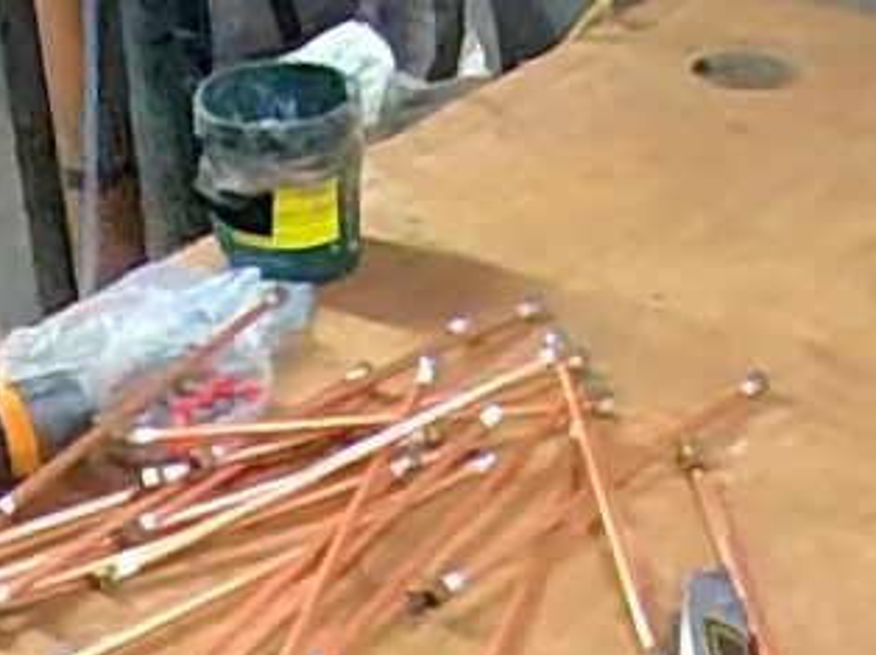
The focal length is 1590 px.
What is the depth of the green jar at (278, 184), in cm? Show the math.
Edge pixels: (279, 59), (279, 280)
Actual size: about 16.0 cm
Apparent size = 280 - 59 = 221 px
Depth = focal length * actual size / apparent size = 1590 * 16.0 / 221 = 115.1 cm
